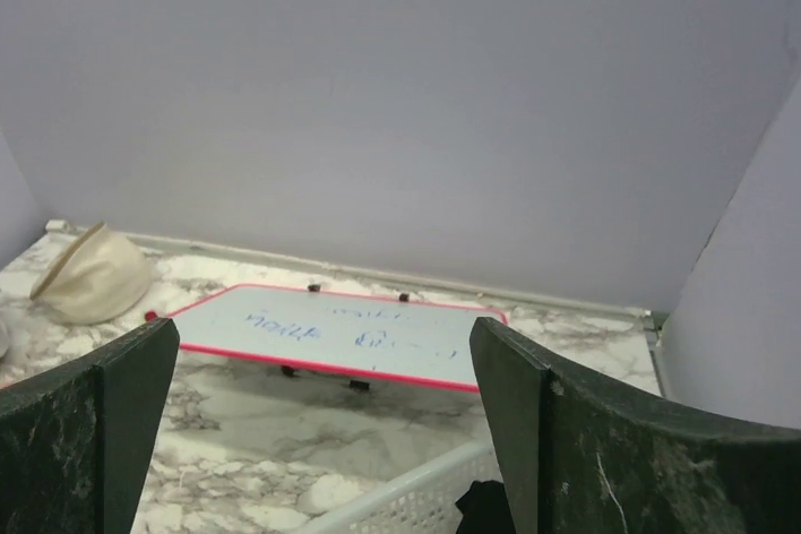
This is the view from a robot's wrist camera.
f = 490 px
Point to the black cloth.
(487,506)
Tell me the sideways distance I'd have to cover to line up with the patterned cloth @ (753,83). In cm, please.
I don't see the patterned cloth anywhere in the frame.
